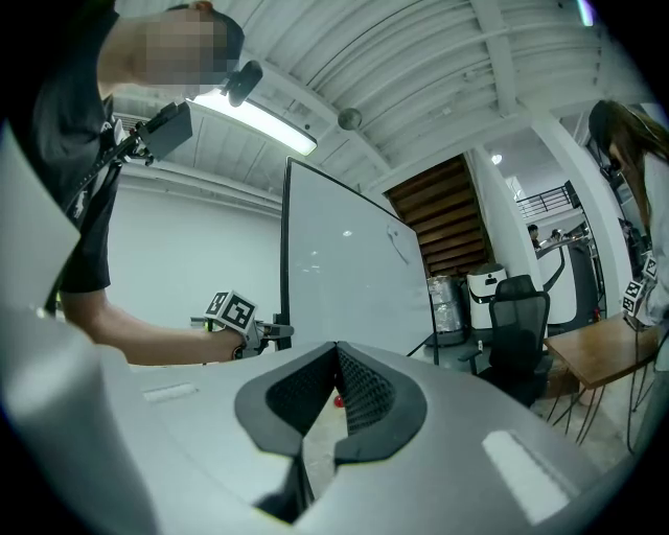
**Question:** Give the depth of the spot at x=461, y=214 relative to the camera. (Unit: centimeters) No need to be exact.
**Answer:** ~203 centimeters

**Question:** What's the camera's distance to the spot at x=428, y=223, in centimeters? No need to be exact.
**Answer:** ~243 centimeters

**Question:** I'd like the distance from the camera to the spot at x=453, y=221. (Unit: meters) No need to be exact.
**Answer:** ~2.17 meters

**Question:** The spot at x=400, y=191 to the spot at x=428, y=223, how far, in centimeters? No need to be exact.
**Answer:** ~78 centimeters

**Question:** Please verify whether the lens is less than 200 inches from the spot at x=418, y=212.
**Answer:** yes

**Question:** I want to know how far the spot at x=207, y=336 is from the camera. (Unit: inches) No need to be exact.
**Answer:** ~9 inches

